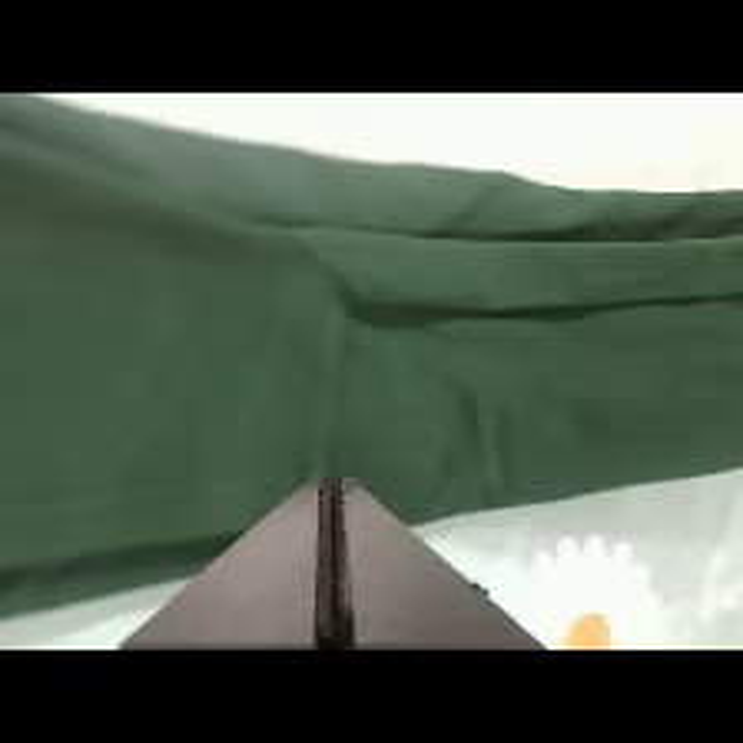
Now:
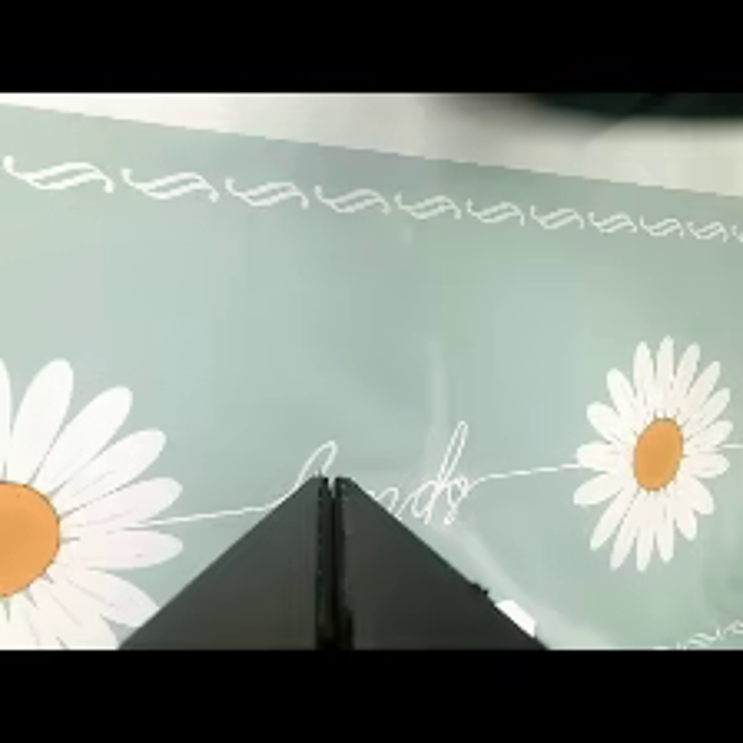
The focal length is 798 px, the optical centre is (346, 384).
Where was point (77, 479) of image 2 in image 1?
out of view
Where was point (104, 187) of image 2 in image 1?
out of view
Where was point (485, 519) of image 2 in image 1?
out of view
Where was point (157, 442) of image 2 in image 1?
out of view
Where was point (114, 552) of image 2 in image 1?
out of view
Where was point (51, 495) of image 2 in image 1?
out of view
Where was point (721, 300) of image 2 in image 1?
[621, 491]
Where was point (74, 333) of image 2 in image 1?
out of view
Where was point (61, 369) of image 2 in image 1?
out of view
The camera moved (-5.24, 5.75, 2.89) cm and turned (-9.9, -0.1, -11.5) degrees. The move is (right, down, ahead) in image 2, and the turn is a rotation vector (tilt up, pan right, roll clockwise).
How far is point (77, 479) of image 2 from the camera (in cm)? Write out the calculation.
In image 1: out of view, so can't triangulate
Depth by eye ≈ 26.5 cm
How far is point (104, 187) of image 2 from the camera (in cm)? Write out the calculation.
In image 1: out of view, so can't triangulate
Depth by eye ≈ 25.7 cm
